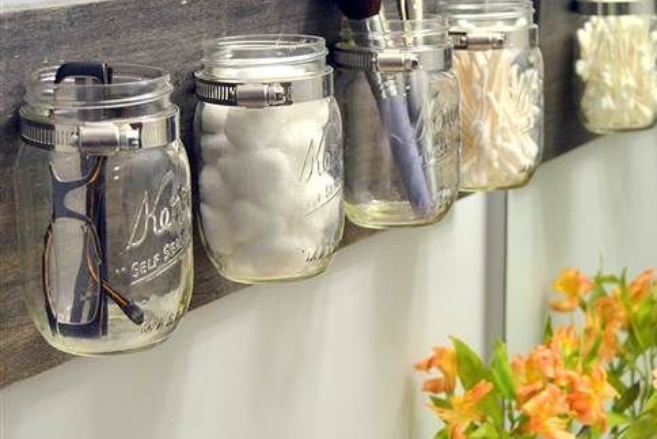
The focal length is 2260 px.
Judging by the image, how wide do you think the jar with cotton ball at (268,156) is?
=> 7.4 centimetres
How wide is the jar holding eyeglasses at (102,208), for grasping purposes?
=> 8.2 centimetres
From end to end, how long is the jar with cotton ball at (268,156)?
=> 12.4 centimetres
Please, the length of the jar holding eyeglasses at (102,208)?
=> 13.7 centimetres
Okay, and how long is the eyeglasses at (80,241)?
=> 12.9 centimetres
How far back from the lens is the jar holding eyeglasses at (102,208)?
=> 107.0 centimetres
